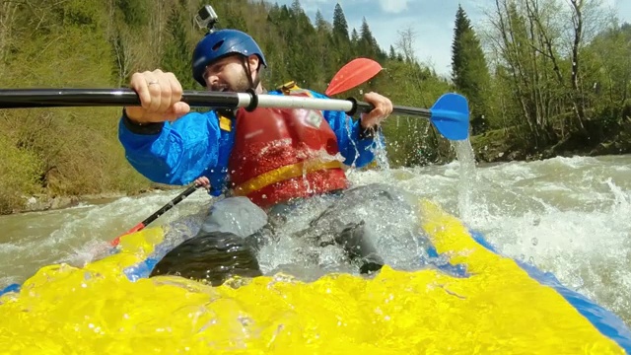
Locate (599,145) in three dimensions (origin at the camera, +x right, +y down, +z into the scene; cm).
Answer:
(775, -87, 1486)

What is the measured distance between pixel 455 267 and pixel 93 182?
41.2ft

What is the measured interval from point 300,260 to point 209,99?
0.58 metres

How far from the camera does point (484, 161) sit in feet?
61.1

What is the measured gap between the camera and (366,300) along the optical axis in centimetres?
111

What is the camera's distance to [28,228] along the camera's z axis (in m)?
6.75

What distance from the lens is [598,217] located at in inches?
142

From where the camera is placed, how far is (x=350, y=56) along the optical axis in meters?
44.7

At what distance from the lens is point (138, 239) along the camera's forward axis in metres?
2.04

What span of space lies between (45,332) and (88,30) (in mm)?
18812

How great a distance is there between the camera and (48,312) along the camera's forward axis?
0.92m

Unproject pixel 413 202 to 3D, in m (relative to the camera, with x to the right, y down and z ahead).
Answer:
(0.39, 0.10, 2.14)

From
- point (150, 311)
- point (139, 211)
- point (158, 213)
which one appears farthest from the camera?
point (139, 211)

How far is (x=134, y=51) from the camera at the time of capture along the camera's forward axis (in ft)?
64.7

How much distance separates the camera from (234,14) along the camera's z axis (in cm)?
4038

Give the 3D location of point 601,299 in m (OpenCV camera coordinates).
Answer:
(1.11, 0.47, 2.12)

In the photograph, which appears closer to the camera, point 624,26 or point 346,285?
point 346,285

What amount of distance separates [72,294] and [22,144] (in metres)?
11.6

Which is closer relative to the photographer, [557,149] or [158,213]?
[158,213]

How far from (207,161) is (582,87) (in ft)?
56.1

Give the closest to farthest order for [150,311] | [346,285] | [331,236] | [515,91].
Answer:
[150,311] → [346,285] → [331,236] → [515,91]

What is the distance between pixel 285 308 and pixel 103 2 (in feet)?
79.6
